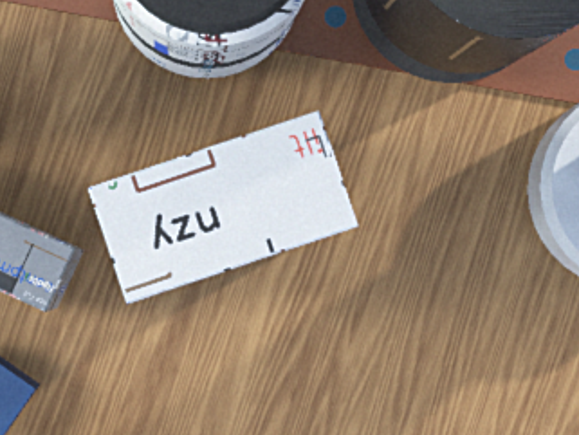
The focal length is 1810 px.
What's the depth to the box at pixel column 222, row 206?
(a) 61.5 centimetres
(b) 256.4 centimetres
(c) 523.6 centimetres
(d) 125.6 centimetres
a
Guess how far point column 543, row 228 is from the lens.
(a) 77.5 centimetres
(b) 49.0 centimetres
a
Tell me the distance between the camera and point column 188, row 259.
(a) 61.4 centimetres
(b) 33.6 centimetres
(c) 10.0 centimetres
(d) 18.4 centimetres
a
Okay, how far behind point column 455, row 2 does point column 17, row 224 sit?
(a) 9.5 centimetres
(b) 4.9 centimetres
a
The box at pixel column 222, row 206 and point column 188, row 259: distance?
(a) 4.6 centimetres
(b) 2.1 centimetres
b
What distance separates point column 388, row 295 from the camera?
(a) 144.7 centimetres
(b) 43.4 centimetres
(c) 23.8 centimetres
(d) 79.3 centimetres
d
